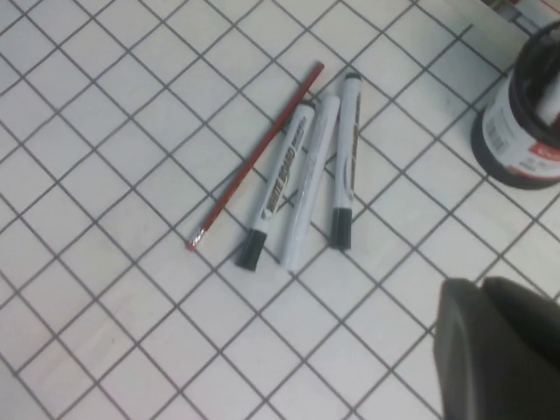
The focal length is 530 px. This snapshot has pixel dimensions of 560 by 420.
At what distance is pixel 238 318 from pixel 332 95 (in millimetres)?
195

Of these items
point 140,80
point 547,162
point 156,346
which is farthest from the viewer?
point 140,80

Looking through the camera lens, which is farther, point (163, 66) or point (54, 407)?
point (163, 66)

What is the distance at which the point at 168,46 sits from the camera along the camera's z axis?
0.46 meters

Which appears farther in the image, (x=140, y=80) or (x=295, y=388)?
(x=140, y=80)

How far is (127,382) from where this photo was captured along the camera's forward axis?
0.39 metres

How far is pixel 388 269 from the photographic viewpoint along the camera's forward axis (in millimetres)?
402

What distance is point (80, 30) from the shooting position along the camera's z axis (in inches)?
18.54

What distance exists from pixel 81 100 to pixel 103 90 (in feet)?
0.07

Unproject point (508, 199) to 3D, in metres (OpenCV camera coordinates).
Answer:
(0.180, -0.013, 0.408)

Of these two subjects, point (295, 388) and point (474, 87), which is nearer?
point (295, 388)

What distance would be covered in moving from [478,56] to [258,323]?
0.919 ft

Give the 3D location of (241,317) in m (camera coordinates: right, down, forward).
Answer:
(-0.024, 0.077, 0.402)

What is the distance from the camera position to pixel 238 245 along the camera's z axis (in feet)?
1.36

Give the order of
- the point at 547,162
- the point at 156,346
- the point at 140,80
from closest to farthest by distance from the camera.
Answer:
the point at 547,162 < the point at 156,346 < the point at 140,80

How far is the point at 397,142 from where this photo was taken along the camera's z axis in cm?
42.5

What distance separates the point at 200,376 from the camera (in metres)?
0.39

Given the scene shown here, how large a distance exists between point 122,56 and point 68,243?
0.550ft

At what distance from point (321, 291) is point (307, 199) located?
0.07 meters

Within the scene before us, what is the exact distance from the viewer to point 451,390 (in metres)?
0.10

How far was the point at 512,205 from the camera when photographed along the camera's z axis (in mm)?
407

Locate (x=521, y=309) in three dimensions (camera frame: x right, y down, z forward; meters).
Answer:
(0.046, 0.017, 0.099)

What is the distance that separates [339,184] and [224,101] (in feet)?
0.39
